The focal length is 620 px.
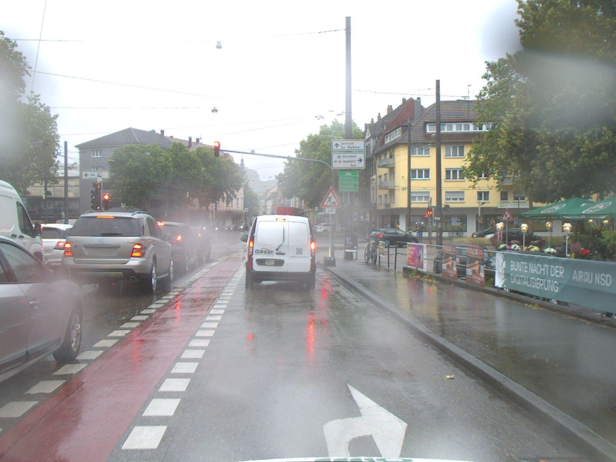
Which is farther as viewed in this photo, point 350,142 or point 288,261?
point 350,142

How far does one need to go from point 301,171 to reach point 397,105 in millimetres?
5921

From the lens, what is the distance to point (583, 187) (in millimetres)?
34194

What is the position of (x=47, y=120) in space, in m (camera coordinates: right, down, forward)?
(-26.04, -10.50, 63.09)

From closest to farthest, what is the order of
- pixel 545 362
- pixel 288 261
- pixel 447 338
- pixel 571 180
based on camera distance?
1. pixel 545 362
2. pixel 447 338
3. pixel 288 261
4. pixel 571 180

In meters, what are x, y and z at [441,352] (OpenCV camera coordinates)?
(1.68, 1.45, 7.76)

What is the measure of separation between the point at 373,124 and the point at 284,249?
18.5 meters

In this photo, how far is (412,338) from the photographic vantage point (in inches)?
347

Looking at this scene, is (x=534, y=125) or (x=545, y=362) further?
(x=534, y=125)

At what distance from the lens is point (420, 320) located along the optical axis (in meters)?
9.84

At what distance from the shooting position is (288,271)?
14789 mm

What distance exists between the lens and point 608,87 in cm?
3125

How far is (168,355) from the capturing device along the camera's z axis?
747cm

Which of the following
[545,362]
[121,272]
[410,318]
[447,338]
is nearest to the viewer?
[545,362]

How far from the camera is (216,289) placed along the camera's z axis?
1456cm

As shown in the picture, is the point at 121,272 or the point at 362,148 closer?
the point at 121,272

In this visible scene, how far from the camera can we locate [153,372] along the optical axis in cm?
664

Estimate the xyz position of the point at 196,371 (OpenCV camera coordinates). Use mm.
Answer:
(-1188, 1428, 6706)

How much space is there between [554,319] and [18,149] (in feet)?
200

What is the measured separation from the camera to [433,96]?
103 feet

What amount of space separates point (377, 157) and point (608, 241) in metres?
12.7

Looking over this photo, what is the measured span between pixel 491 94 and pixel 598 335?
48791mm

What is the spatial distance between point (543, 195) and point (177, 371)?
33.7 meters
